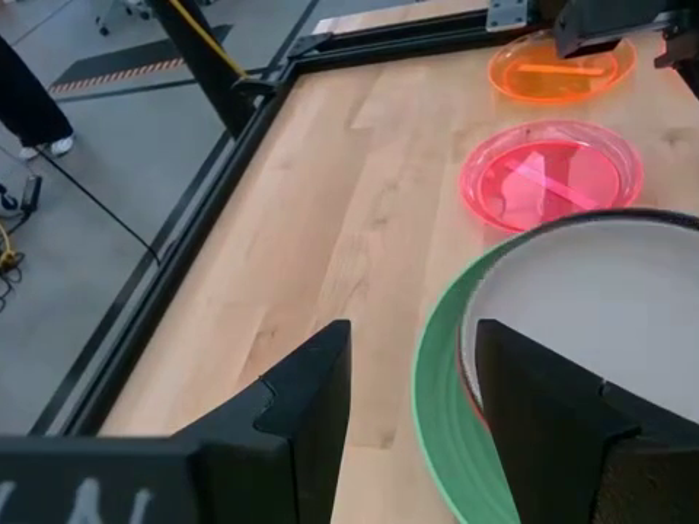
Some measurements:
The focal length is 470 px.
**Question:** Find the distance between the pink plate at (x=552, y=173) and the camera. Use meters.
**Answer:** 0.445 meters.

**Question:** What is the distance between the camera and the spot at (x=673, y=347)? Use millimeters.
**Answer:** 276 millimeters.

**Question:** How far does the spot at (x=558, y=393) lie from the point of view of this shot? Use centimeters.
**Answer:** 6.7 centimeters.

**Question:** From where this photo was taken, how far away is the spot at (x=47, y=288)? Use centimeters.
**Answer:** 213.1 centimeters.

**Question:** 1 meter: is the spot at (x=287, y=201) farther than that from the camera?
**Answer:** No.

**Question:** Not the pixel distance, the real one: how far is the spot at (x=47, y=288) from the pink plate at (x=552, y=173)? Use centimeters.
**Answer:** 228.5 centimeters.

